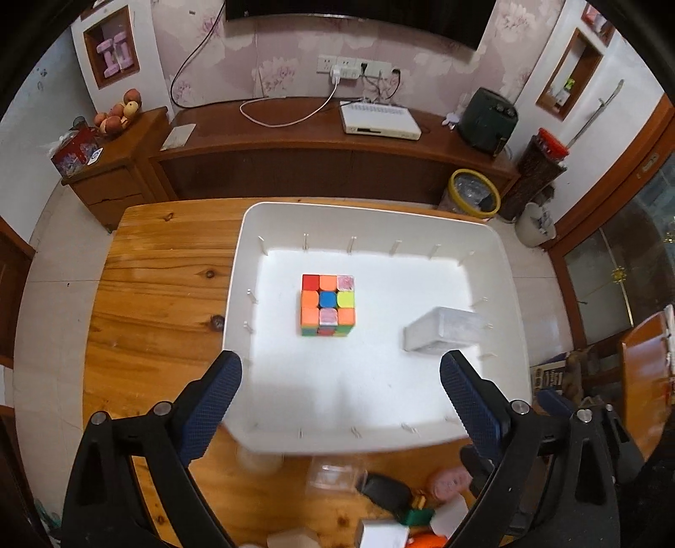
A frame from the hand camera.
### Distance from camera to the multicoloured puzzle cube at 328,304: does it exceed 10 centimetres? Return a boolean.
true

### Estimate the true distance between the white plastic bin at 502,270 and the wooden worktop at 160,295.
I get 44.1 centimetres.

### What depth does the camera see point 283,155 at?
Approximately 92.3 centimetres.

### Determine whether the white plastic bin at 502,270 is located at a distance greater than 10 centimetres from the camera. Return a boolean.
true

